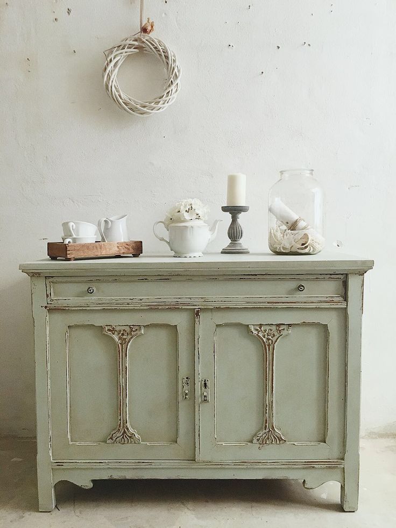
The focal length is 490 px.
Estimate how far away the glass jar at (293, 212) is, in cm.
222.5
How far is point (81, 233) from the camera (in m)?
2.049
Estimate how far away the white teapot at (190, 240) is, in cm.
207.4
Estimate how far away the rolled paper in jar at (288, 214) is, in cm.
210.5
